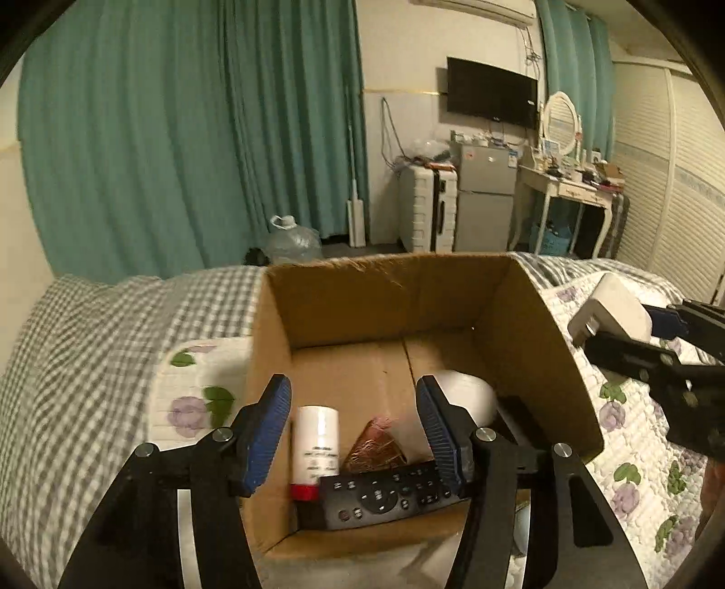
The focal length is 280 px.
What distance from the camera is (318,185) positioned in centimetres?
187.3

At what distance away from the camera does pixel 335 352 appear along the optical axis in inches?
10.94

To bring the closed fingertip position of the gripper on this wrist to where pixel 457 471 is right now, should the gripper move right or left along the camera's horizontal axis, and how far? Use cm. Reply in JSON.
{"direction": "right", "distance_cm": 3.0}

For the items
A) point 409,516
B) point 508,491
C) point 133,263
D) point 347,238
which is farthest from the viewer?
point 347,238

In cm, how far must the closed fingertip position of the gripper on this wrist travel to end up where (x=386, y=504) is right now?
10.3

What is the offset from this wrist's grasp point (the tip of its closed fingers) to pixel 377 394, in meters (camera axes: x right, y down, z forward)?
(0.024, 0.044, 0.120)

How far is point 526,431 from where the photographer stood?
17.5cm

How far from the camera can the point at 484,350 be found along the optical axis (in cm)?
27.2

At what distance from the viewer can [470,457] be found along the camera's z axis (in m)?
0.067

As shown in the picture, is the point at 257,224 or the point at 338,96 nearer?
the point at 338,96

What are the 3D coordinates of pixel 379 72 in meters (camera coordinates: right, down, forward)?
(0.187, -1.586, 1.356)

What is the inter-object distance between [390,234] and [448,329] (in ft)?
6.205

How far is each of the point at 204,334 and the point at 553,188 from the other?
1.940 meters

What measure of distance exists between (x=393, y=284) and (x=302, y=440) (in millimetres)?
144

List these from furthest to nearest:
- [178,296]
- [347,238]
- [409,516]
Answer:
[347,238] → [178,296] → [409,516]

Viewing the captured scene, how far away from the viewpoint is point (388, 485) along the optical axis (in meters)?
0.167

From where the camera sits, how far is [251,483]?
62mm

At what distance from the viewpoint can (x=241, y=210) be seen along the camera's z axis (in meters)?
1.849

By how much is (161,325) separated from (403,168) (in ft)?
5.433

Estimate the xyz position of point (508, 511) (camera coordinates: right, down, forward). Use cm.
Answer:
(3.6, 4.6, 4.4)

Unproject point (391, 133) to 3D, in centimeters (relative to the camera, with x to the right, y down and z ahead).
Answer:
(27.3, -120.2, 161.4)

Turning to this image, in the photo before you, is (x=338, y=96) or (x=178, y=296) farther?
(x=338, y=96)

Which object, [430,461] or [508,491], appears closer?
[508,491]

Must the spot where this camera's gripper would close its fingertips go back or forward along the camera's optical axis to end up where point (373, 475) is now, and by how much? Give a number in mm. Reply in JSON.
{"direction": "forward", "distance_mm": 44}

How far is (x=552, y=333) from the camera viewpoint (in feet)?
0.574

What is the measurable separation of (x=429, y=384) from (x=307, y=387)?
17.4 centimetres

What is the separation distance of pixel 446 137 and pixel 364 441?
199.9 cm
